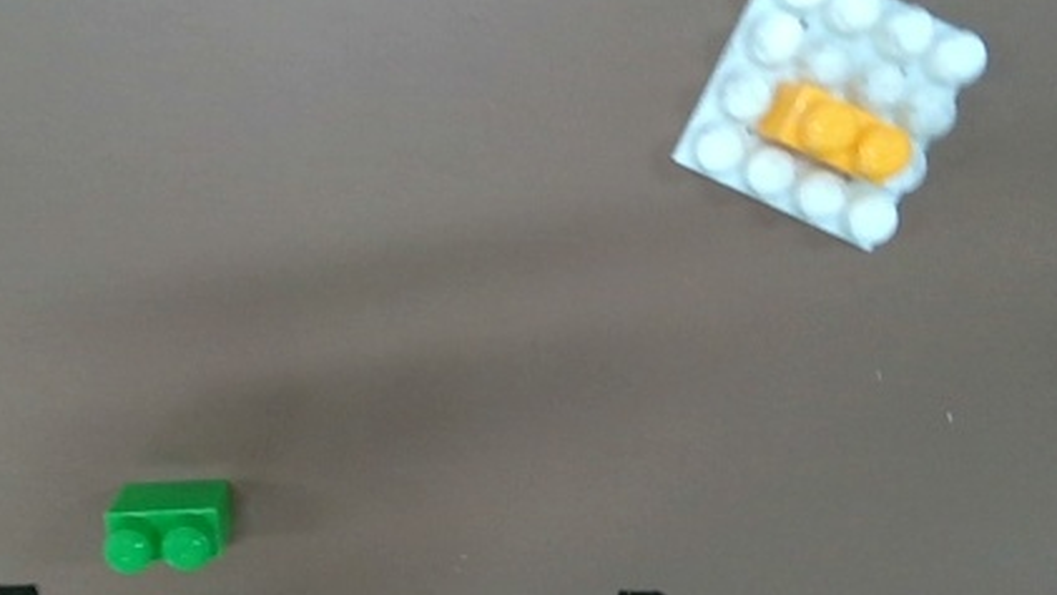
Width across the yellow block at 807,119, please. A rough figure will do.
0.03 m
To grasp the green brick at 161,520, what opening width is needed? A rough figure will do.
0.07 m
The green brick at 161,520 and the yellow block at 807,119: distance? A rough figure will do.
0.41 m
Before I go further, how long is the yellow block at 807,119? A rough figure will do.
0.07 m
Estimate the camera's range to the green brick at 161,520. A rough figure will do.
0.54 m
